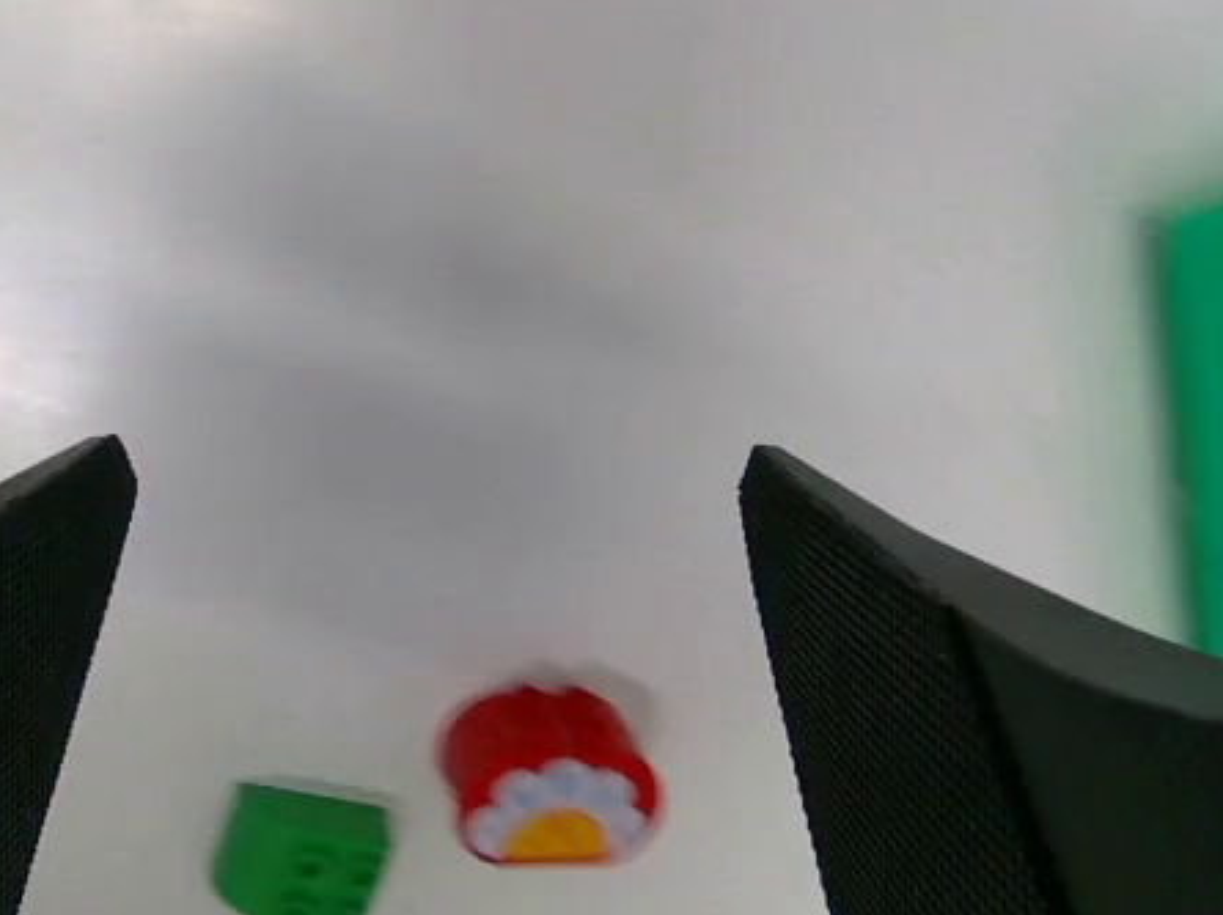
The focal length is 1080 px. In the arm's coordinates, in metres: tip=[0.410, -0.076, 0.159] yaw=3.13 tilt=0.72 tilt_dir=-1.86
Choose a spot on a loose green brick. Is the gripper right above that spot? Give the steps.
Loose green brick: pixel (300, 855)
Going straight down, the gripper lands at: (329, 292)
Error right in the picture: about -0.012 m
Error up in the picture: about -0.161 m
Picture right, in the arm's axes = (cos(yaw), sin(yaw)) = (cos(3.13), sin(3.13)) = (-1.000, 0.012)
Picture up, in the arm's axes = (-sin(yaw), cos(yaw)) = (-0.012, -1.000)
Move = error right * picture right + error up * picture up = -0.012 * (-1.000, 0.012) + (-0.161) * (-0.012, -1.000) = (0.014, 0.161) m
Goal = tip + move = (0.410, -0.076) + (0.014, 0.161) = (0.424, 0.085) m
Distance to move = sqrt(0.014^2 + 0.161^2) = 0.162 m
Lined up (within 0.02 m)? 0.162 >= 0.02, so no
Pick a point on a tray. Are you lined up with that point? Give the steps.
Tray: pixel (1221, 462)
Going straight down, the gripper lands at: (329, 292)
Error right in the picture: about 0.273 m
Error up in the picture: about -0.056 m
Picture right, in the arm's axes = (cos(yaw), sin(yaw)) = (cos(3.13), sin(3.13)) = (-1.000, 0.012)
Picture up, in the arm's axes = (-sin(yaw), cos(yaw)) = (-0.012, -1.000)
Move = error right * picture right + error up * picture up = 0.273 * (-1.000, 0.012) + (-0.056) * (-0.012, -1.000) = (-0.272, 0.059) m
Goal = tip + move = (0.410, -0.076) + (-0.272, 0.059) = (0.138, -0.017) m
Distance to move = sqrt((-0.272)^2 + 0.059^2) = 0.278 m
Lined up (within 0.02 m)? 0.278 >= 0.02, so no
